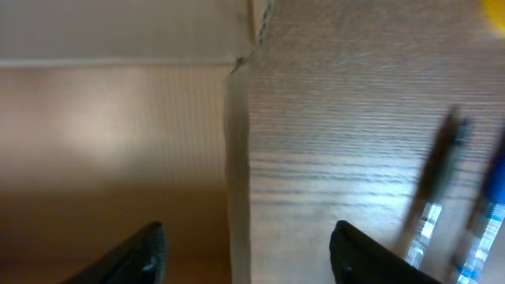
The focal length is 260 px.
What's the lateral misalignment of the blue pen relative to the jaws?
A: 161 millimetres to the right
B: 161 millimetres to the left
A
Looking at this photo, what's the depth of the blue pen?
A: 125 millimetres
B: 56 millimetres
C: 84 millimetres
D: 186 millimetres
D
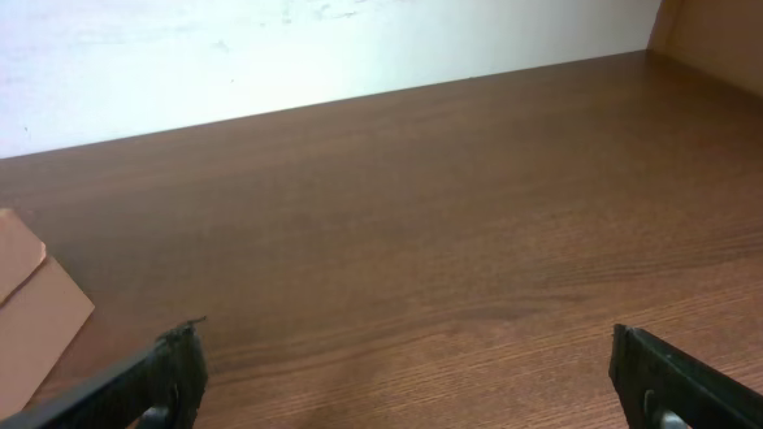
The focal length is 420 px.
What's the lateral misalignment of the box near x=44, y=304 relative to the jaws?
A: 248 millimetres to the right
B: 248 millimetres to the left
B
Looking at this photo, what's the depth of the box?
A: 131 millimetres
B: 61 millimetres
C: 281 millimetres
C
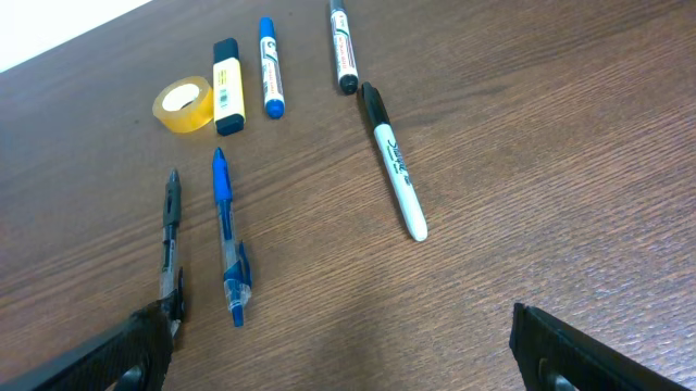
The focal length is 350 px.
What's the lateral misalignment of the blue-capped whiteboard marker near x=274, y=101 relative to the jaws?
A: 58 millimetres to the left
B: 58 millimetres to the right
A
Looking at this photo, what's the depth of the blue pen near x=235, y=264?
A: 218 millimetres
B: 102 millimetres
A
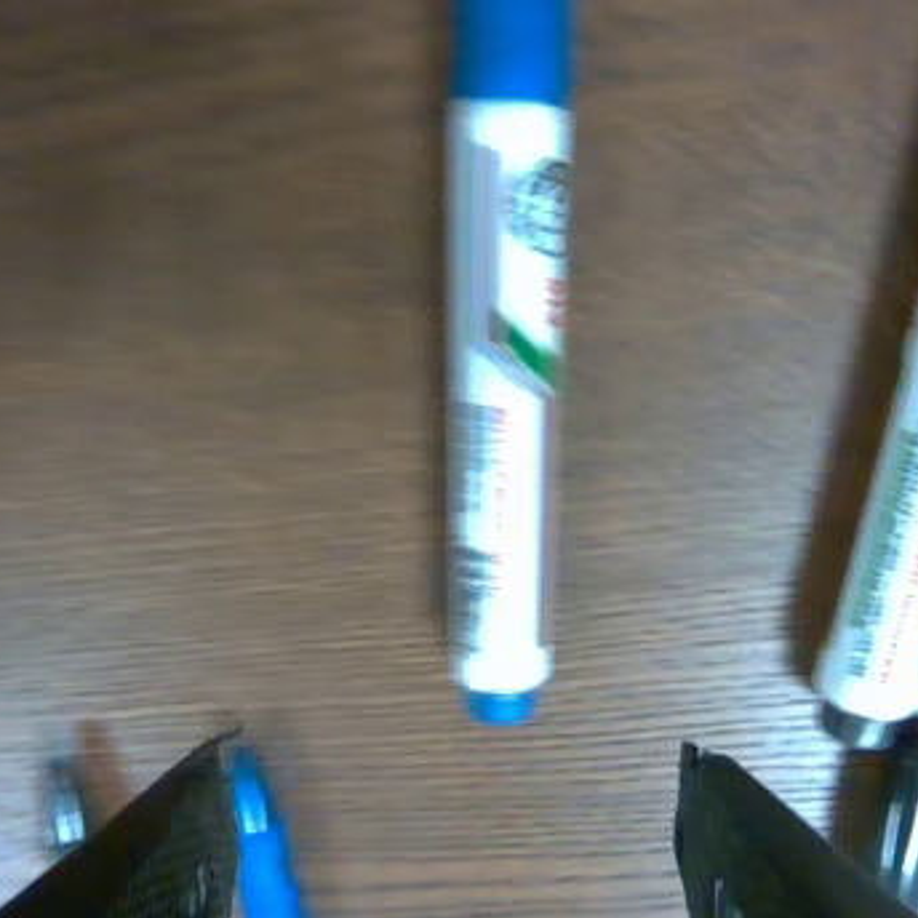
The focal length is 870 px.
What's the lateral misalignment of the blue-capped marker near x=508, y=118 relative to the jaws? Roughly is fine.
6 millimetres to the right
Looking at this photo, what's the depth of the blue-capped marker near x=508, y=118?
A: 120 millimetres
B: 29 millimetres
C: 59 millimetres
A
